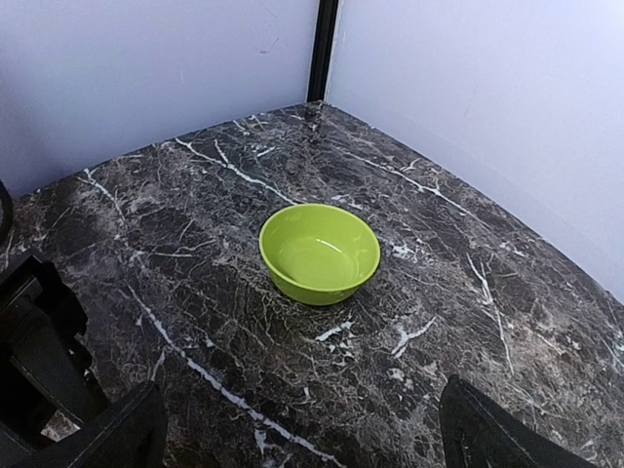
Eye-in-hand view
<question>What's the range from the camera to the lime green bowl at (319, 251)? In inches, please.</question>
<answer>13.9</answer>
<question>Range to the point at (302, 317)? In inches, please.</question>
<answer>12.2</answer>
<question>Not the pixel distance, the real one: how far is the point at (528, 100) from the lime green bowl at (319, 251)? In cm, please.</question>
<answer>41.1</answer>
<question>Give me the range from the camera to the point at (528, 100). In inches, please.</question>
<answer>16.3</answer>
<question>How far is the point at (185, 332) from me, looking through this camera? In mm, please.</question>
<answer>280</answer>
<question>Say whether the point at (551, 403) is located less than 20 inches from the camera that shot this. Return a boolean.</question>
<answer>true</answer>
